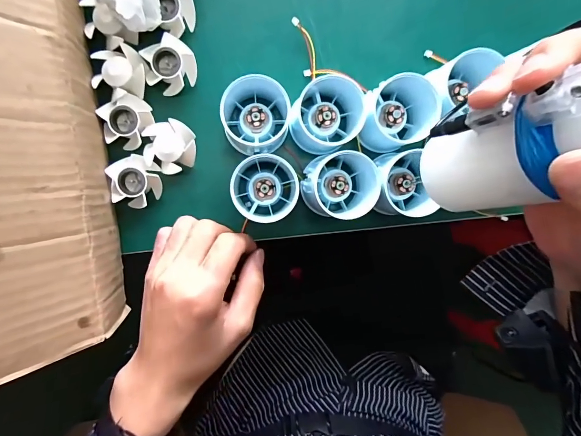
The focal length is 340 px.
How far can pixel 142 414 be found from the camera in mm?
243

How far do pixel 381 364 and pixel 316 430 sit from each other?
5.64 inches

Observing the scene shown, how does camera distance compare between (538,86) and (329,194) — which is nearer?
(538,86)

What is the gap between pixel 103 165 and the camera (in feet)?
0.873

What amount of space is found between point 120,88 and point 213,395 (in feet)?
1.289

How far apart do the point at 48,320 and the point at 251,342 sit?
0.990 ft

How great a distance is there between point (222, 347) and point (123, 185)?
155mm

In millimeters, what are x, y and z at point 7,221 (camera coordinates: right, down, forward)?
(-169, 2, 192)

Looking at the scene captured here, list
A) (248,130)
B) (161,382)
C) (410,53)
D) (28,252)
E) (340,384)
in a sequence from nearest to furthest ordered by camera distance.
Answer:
(28,252) → (161,382) → (248,130) → (410,53) → (340,384)

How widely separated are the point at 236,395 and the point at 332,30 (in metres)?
0.430

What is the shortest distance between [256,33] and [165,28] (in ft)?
0.251

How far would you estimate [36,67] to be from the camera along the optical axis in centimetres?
20.7

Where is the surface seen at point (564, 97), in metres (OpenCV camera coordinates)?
(0.105, -0.047, 0.138)

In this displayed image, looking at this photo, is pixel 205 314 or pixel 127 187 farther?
pixel 127 187

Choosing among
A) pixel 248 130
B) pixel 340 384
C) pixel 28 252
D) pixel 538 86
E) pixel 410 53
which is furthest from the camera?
pixel 340 384

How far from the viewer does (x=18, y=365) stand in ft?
0.653

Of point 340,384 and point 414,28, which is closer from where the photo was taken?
point 414,28

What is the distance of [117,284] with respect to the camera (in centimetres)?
27.2

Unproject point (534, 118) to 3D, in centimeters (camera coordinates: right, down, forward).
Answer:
(10.3, -4.2, 15.1)

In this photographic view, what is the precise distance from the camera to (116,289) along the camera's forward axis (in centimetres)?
26.9

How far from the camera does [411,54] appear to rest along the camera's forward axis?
0.309m

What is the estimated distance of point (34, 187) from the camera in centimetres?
20.5

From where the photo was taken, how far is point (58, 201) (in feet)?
0.708
